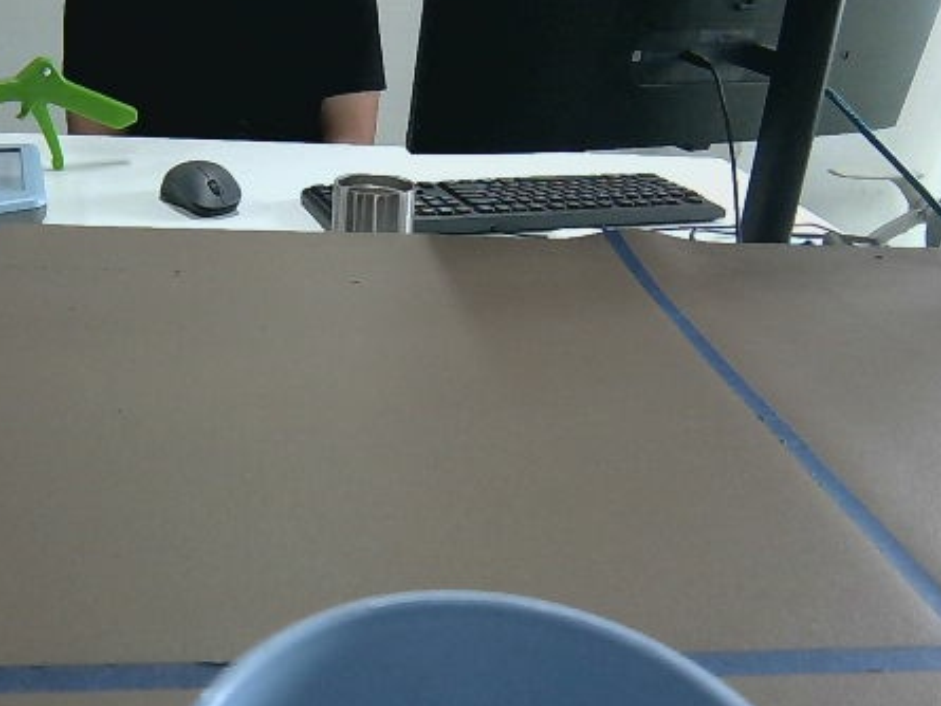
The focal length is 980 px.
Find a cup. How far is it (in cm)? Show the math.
Location: (375, 203)
Edges: (333, 202), (413, 202)
Span in pixels = 413 - 333 = 80 px
True span ≈ 5.6 cm
Distance = focal length * true span / span in pixels = 980 * 5.6 / 80 = 68.6 cm
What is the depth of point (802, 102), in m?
0.711
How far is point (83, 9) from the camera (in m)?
1.428
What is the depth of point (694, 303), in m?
0.559
